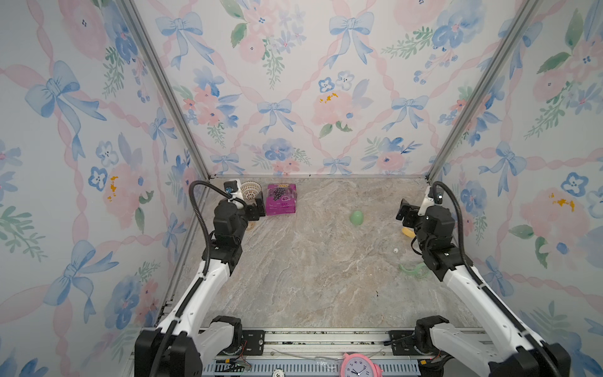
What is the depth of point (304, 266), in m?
0.926
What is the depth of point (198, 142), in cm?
110.8
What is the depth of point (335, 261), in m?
0.944
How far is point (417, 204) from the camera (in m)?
1.125
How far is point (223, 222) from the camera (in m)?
0.570
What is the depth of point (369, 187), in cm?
119.6
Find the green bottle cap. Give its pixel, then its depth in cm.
(356, 217), 104.4 cm
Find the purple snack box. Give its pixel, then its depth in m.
(281, 198), 1.057 m
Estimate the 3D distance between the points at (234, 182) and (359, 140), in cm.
68.8
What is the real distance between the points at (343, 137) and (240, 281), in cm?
76.7
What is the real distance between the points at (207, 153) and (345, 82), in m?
0.723
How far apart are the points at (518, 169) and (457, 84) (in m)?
0.392
